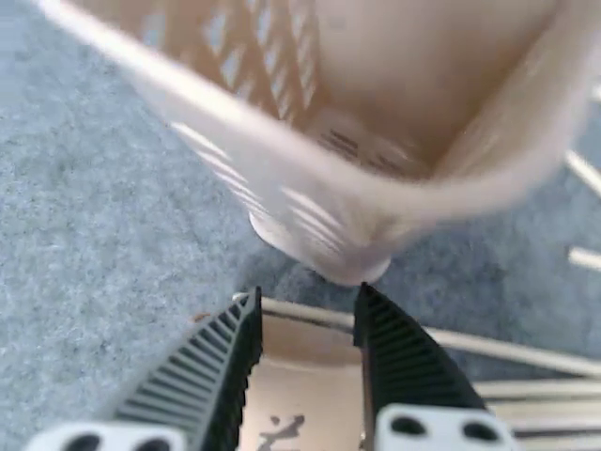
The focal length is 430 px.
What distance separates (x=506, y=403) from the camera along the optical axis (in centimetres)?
17.7

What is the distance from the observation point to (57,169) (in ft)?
0.663

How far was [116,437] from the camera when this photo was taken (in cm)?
7.2

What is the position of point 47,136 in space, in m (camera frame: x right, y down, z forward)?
(-0.117, -0.040, 0.206)

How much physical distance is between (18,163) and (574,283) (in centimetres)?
25.4

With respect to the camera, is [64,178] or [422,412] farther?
[64,178]

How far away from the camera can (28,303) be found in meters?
0.194

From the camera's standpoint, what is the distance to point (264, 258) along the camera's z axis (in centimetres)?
19.1

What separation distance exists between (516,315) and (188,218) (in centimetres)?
14.7

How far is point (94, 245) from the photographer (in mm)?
196

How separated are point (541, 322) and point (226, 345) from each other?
0.143 m

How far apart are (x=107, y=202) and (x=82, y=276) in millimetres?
35

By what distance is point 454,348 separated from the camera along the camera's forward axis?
179 mm

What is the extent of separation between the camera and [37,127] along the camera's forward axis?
20.7 cm

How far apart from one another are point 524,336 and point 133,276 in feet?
0.557

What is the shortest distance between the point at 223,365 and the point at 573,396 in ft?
0.523

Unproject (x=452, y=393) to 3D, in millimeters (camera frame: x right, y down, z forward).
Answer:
(32, 34, 84)

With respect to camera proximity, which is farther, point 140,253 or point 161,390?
point 140,253

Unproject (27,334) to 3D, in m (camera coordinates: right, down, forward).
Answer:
(-0.118, 0.051, 0.192)

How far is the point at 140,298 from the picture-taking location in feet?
0.628

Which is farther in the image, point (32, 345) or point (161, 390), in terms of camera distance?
point (32, 345)
